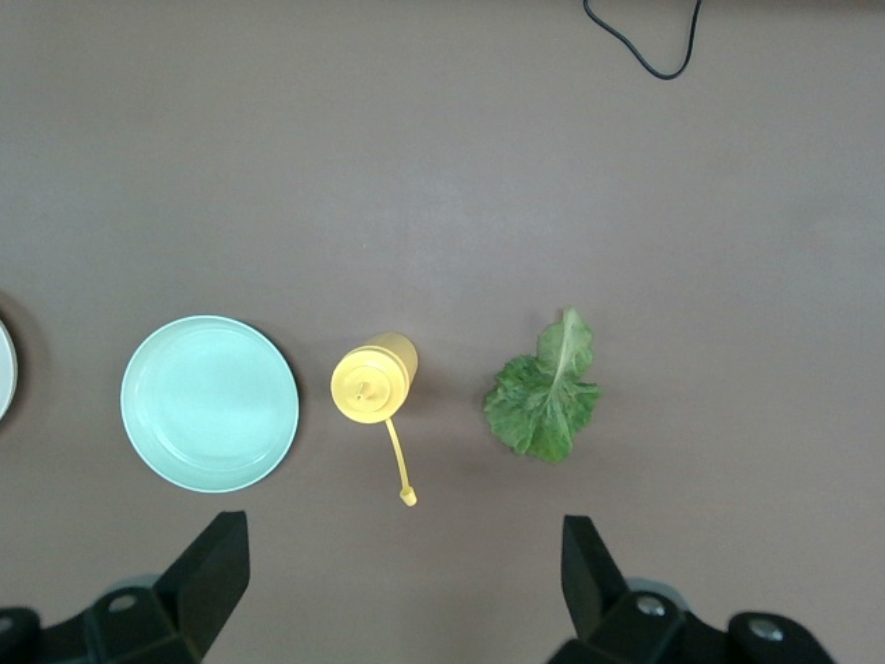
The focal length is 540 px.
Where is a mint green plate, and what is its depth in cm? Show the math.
Position in the image: (210, 393)
Edge pixels: (120, 403), (297, 403)
Span in the image = 297 − 120 = 177 px
Physical span ≈ 19.7 cm
Depth = focal length × physical span / span in the image = 540 × 19.7 / 177 = 60.1 cm
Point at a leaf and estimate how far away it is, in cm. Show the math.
Position in the image: (539, 404)
Edge pixels: (507, 444), (590, 348)
Span in the image = √((590 − 507)² + (444 − 348)²) = 127 px
Physical span ≈ 14.1 cm
Depth = focal length × physical span / span in the image = 540 × 14.1 / 127 = 60.0 cm
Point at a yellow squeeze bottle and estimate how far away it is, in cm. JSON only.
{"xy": [374, 376], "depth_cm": 42.9}
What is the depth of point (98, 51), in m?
0.585
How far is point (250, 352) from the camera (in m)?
0.594
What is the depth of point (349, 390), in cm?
43.3
